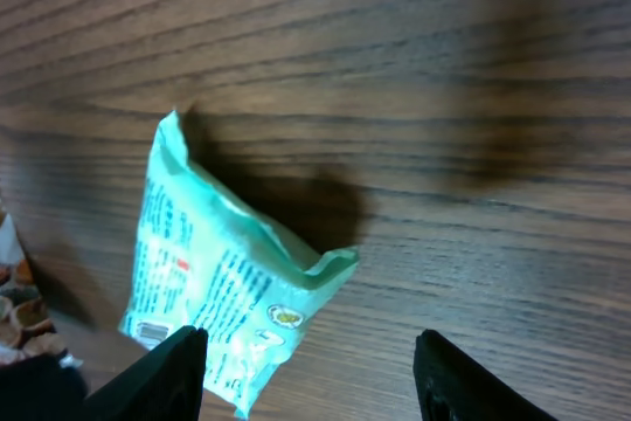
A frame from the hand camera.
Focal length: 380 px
> Along the approach direction, how far must the gripper still advance to reach the teal packet? [cm] Don't use digits.
Three centimetres.
> I need to center on the teal packet. Shift left or right?
Left.
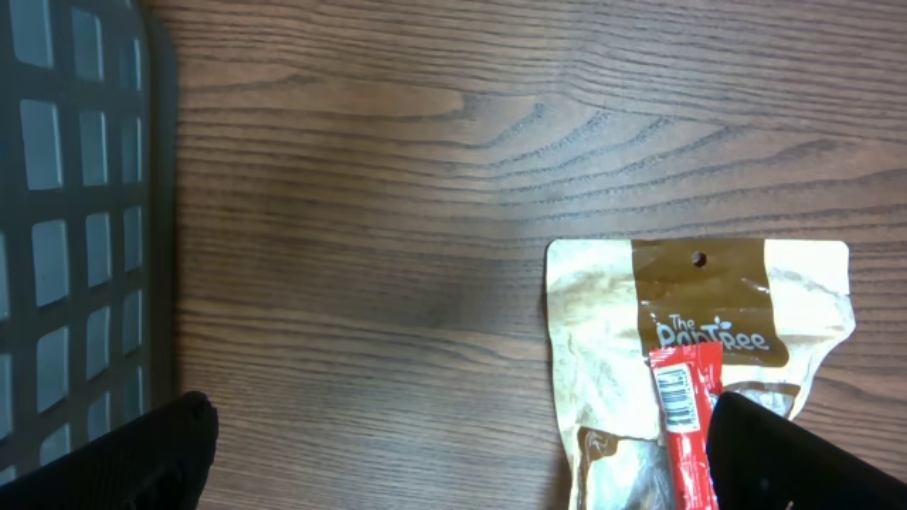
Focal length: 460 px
> Along the approach direction, how far must the gripper still advance to reach the barcode label? [cm] Don't use digits.
Ten centimetres.
> I need to center on the tan pouch. Shift left or right?
Right.
